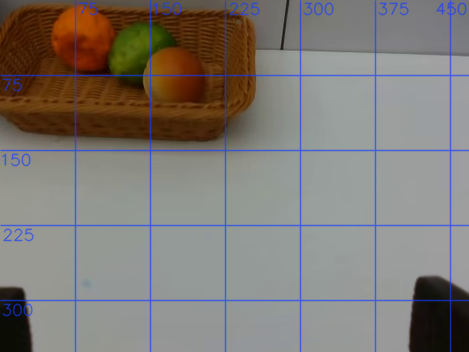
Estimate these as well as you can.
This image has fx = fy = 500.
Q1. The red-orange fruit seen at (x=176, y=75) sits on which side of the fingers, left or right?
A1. left

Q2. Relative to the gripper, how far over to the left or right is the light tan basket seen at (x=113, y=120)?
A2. 9.7 centimetres to the left

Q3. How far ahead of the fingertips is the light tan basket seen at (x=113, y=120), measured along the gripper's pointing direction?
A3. approximately 40.9 centimetres

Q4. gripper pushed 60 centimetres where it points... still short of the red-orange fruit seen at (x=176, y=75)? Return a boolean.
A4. false

